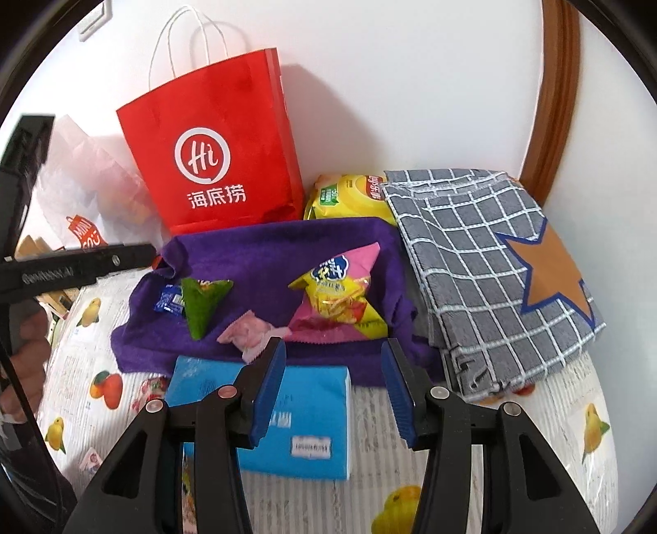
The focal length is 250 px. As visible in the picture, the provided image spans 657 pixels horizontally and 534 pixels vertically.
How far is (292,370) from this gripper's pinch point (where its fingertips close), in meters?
0.063

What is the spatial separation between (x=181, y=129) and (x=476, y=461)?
1.522 ft

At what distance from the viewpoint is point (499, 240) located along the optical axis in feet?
0.975

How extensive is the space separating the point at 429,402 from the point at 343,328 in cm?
17.7

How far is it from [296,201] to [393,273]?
0.176 meters

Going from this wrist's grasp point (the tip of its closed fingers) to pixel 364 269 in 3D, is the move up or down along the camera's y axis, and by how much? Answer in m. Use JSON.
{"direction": "up", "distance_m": 0.046}

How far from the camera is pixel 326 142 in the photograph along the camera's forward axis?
0.365m

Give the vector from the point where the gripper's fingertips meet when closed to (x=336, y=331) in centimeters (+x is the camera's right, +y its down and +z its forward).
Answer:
(0.2, 1.4, 11.6)

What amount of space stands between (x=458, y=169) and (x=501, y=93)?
0.182 m

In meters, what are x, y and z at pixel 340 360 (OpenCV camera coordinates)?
(0.005, 0.068, 0.204)

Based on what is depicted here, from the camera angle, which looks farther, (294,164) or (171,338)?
(294,164)

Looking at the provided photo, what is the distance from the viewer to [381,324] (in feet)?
0.782

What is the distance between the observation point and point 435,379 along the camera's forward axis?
0.701ft

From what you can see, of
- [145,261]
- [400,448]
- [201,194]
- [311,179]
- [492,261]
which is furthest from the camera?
[311,179]

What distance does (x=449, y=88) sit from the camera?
0.933 feet

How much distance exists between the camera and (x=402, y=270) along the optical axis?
0.873ft

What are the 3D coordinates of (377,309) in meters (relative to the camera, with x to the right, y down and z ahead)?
(0.044, 0.029, 0.250)

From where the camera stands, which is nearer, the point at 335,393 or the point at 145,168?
the point at 335,393

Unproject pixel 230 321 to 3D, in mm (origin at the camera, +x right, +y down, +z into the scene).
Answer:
(-119, 48, 272)

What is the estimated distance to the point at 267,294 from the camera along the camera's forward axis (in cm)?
29.9

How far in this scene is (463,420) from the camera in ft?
0.192

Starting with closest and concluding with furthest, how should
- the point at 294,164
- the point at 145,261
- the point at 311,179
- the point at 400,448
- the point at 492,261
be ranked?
the point at 145,261, the point at 400,448, the point at 492,261, the point at 294,164, the point at 311,179

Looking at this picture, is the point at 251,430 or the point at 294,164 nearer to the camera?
the point at 251,430

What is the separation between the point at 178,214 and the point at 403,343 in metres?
0.362

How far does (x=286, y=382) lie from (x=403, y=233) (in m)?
0.200

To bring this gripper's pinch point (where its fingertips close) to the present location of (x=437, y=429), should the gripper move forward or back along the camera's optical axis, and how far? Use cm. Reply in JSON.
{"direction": "back", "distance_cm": 6.9}

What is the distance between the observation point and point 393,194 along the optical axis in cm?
31.2
